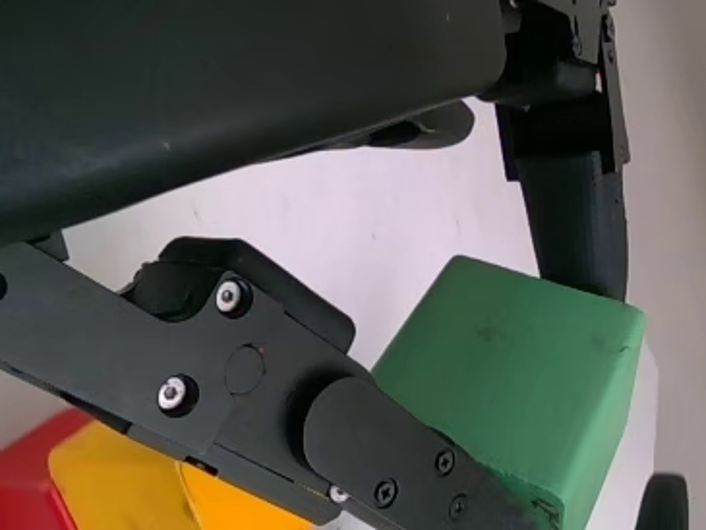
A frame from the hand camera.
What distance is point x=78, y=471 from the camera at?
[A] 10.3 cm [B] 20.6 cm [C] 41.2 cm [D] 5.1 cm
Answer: [B] 20.6 cm
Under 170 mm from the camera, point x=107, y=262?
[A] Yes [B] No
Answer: [B] No
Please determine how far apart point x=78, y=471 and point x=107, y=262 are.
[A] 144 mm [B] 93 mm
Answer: [B] 93 mm
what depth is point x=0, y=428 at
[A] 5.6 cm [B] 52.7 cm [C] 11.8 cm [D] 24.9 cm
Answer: [D] 24.9 cm
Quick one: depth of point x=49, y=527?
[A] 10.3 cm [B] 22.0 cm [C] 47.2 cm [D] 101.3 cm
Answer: [B] 22.0 cm
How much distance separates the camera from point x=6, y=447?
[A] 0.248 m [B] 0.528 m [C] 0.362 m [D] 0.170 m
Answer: [A] 0.248 m
